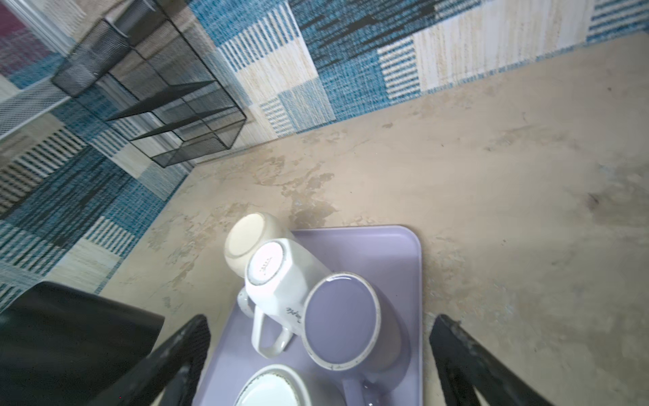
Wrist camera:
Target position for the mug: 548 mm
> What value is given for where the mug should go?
The mug's target position is given as 548 mm.
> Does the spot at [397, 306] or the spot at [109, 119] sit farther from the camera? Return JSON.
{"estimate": "spot at [109, 119]"}
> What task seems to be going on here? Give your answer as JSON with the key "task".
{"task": "handling or arranging mugs on a tray"}
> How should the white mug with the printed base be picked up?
Gently, by its handle or sides
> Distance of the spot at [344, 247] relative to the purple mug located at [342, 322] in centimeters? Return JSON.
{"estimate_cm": 15.1}
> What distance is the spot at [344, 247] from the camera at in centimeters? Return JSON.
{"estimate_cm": 33.9}
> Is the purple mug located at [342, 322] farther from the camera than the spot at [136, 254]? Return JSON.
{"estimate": false}
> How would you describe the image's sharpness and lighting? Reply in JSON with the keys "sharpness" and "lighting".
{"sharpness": "somewhat soft", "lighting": "indoor, fairly even"}
